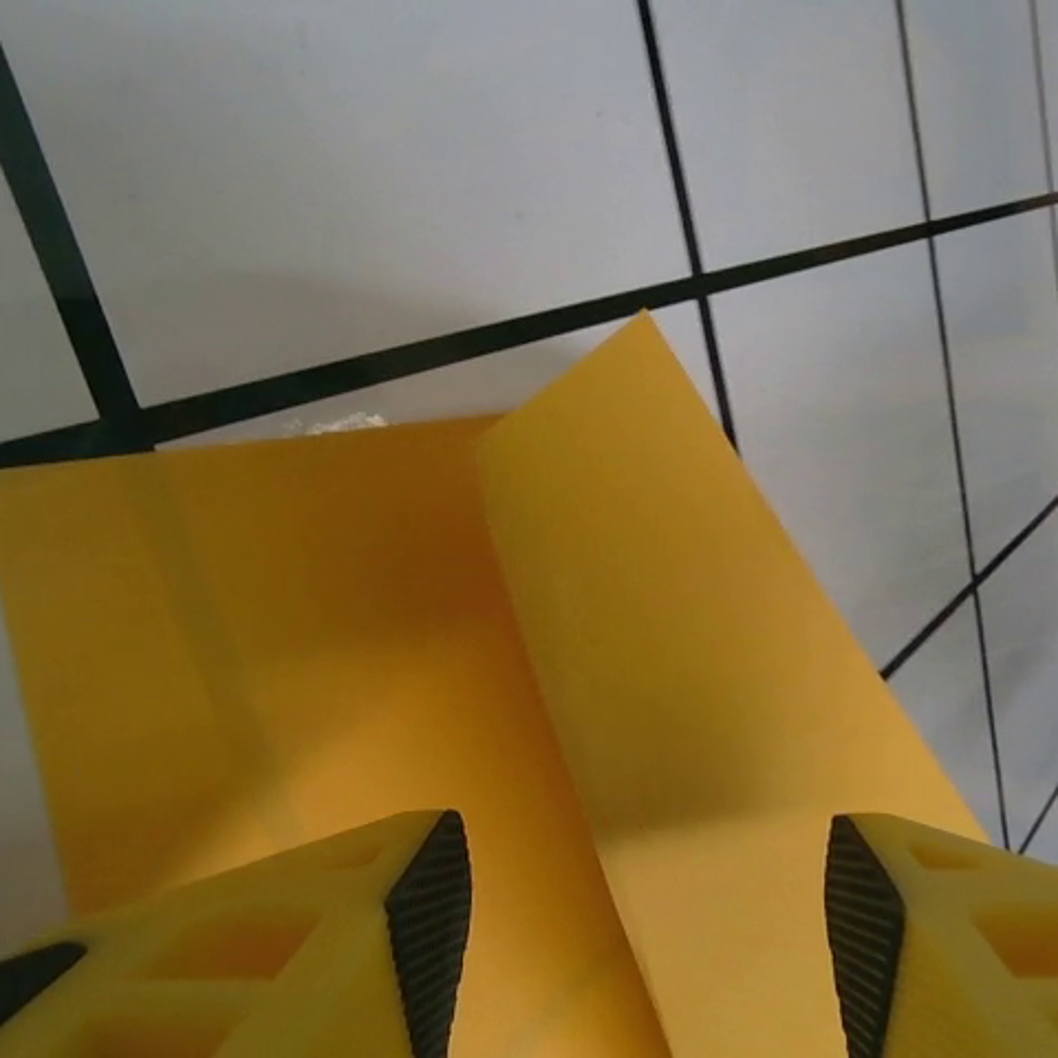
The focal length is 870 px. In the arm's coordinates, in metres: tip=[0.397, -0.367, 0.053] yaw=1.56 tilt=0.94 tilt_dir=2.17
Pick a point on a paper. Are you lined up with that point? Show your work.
Paper: pixel (270, 633)
Spot straight below the gripper: (436, 787)
Gap right in the image ≈ -0.024 m
Gap up in the image ≈ 0.023 m
Image right, in the arm's axes = (cos(yaw), sin(yaw)) = (cos(1.56), sin(1.56)) = (0.011, 1.000)
Image up, in the arm's axes = (-sin(yaw), cos(yaw)) = (-1.000, 0.011)
Move = gap right × image right + gap up × image up = -0.024 × (0.011, 1.000) + 0.023 × (-1.000, 0.011) = (-0.023, -0.024) m
New position = tip + move = (0.397, -0.367) + (-0.023, -0.024) = (0.374, -0.391) m
Distance to move = √((-0.023)² + (-0.024)²) = 0.033 m
Lined up (within 0.02 m)? 0.033 ≥ 0.02, so no
